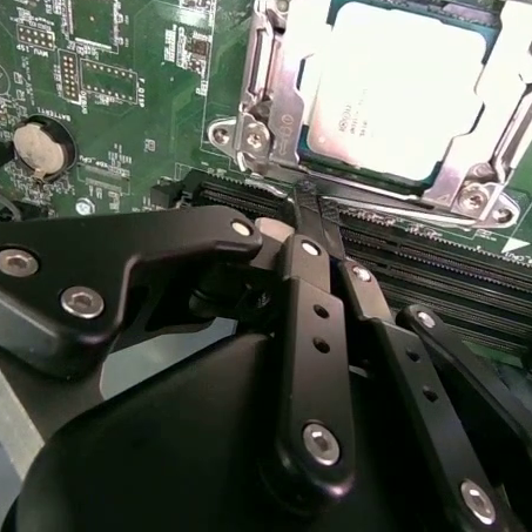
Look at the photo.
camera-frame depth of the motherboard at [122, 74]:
150 millimetres
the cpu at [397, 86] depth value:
125 millimetres
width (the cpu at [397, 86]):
44 millimetres
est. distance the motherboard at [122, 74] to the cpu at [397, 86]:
87 millimetres
